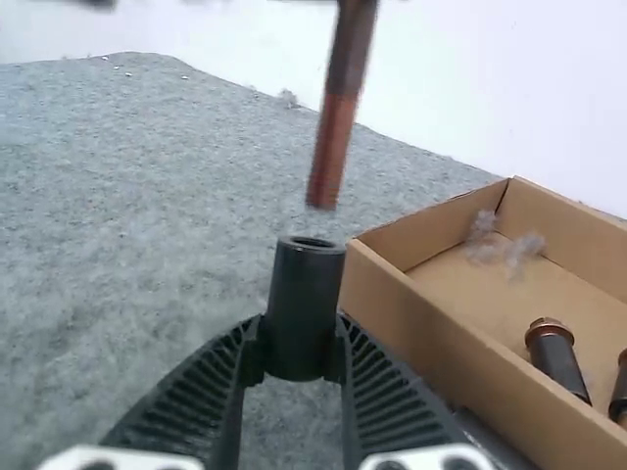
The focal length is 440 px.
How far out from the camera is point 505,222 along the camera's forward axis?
11.71 inches

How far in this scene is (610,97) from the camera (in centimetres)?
34.9

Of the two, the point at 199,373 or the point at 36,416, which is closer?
the point at 199,373

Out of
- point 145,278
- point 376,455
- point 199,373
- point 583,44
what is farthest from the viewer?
point 583,44

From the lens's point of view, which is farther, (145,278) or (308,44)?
(308,44)

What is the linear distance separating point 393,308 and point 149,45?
0.61 m

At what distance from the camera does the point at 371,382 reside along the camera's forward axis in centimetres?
9.6

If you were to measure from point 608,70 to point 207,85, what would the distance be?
1.314 ft

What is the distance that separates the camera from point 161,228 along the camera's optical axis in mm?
264

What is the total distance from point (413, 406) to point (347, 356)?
2.2cm

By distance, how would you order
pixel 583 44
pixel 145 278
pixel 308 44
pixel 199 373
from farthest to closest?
pixel 308 44, pixel 583 44, pixel 145 278, pixel 199 373

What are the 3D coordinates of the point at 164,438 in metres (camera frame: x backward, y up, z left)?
(-0.079, -0.036, 0.028)

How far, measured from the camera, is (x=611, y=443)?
0.436 feet

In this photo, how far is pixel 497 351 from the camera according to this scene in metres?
0.16

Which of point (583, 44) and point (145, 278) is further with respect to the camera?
point (583, 44)

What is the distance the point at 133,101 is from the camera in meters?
0.44

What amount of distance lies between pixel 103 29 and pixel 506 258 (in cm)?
69.4

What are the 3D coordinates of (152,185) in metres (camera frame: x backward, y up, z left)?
(-0.307, 0.035, 0.118)

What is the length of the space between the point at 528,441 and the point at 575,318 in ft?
0.36

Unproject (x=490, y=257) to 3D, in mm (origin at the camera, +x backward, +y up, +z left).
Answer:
(-278, -13, -105)

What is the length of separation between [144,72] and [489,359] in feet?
1.72

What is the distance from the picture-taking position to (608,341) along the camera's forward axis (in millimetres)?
229

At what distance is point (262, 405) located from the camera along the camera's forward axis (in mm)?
172
